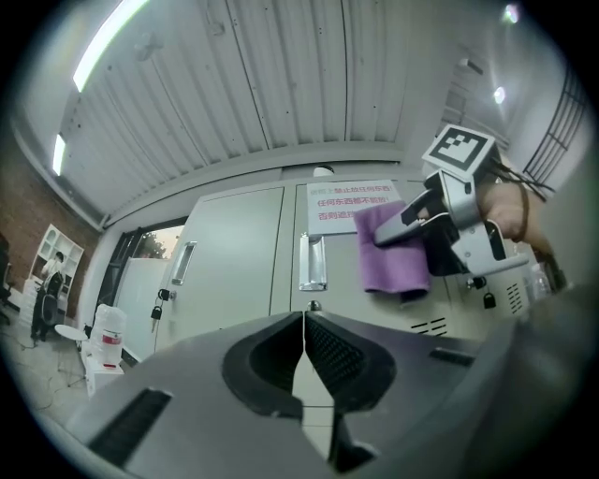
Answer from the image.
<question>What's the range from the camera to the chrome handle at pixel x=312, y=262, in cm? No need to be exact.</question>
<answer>23cm.</answer>
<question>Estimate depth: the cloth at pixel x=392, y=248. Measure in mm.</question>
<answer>174mm.</answer>
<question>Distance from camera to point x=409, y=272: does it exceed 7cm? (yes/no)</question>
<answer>Yes.</answer>
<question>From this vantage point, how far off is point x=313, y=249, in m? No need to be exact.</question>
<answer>0.24m.</answer>
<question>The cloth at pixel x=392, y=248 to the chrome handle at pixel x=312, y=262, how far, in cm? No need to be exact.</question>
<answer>12cm.</answer>
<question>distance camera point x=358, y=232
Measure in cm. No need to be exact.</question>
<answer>21cm.</answer>
